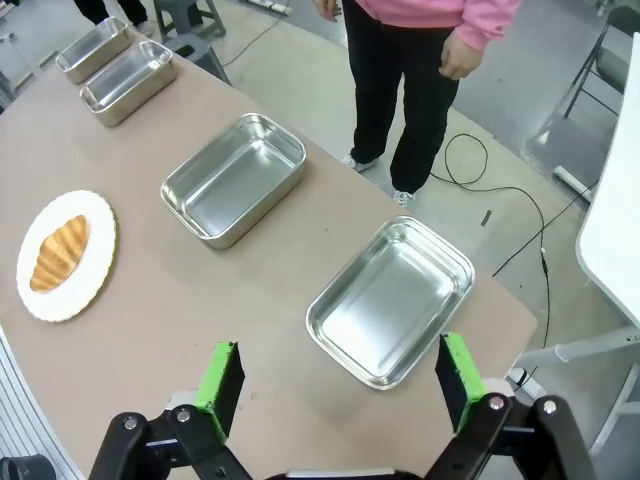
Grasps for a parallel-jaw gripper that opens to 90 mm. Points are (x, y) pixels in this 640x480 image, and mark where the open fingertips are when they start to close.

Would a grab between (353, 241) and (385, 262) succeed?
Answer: Yes

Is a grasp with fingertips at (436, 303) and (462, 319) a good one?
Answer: Yes

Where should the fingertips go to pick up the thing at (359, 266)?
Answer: [[340, 258], [372, 274]]

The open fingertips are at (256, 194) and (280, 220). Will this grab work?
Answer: Yes

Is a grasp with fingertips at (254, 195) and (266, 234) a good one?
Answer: Yes

